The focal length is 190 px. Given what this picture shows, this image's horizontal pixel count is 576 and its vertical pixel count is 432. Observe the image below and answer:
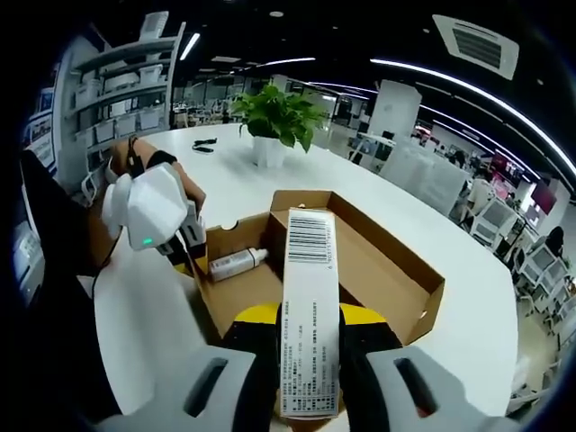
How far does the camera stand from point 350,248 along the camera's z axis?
313mm

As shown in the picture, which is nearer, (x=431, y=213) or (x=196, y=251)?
(x=196, y=251)

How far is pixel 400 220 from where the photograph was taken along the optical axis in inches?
23.16

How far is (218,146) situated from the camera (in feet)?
2.971

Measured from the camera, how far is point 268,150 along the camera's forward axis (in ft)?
2.239

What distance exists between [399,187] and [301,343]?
966 millimetres

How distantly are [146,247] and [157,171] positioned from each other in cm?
7.4

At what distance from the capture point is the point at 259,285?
30.4 centimetres

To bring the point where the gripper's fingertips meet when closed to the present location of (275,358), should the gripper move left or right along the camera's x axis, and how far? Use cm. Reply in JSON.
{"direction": "left", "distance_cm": 2.2}

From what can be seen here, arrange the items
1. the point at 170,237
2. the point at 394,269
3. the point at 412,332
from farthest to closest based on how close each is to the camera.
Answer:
the point at 394,269 > the point at 412,332 > the point at 170,237

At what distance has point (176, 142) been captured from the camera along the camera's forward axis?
2.973ft

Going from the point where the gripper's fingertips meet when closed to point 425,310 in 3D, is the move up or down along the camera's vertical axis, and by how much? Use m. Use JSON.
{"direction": "down", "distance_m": 0.082}

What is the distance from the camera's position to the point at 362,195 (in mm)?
687

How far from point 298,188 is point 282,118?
267 mm

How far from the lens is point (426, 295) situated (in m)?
0.259

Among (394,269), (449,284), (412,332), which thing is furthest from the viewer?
(449,284)

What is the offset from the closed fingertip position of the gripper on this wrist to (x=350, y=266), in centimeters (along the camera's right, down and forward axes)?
(6.0, 1.4, 14.1)

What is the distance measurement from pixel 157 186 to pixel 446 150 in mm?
5921

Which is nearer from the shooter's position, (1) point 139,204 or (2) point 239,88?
(1) point 139,204

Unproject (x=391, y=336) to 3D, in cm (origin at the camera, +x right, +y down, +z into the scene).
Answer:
(4.1, 5.3, 6.8)

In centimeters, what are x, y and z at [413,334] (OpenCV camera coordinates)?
(13.7, 14.1, 17.2)

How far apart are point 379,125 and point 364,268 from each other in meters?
5.688

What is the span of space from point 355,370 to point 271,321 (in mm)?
48

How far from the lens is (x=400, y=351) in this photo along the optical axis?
55 mm

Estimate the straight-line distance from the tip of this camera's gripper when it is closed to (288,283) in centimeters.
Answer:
5.1

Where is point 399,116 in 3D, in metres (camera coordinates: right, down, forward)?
(2.762, -2.944, 4.301)

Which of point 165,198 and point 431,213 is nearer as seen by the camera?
point 165,198
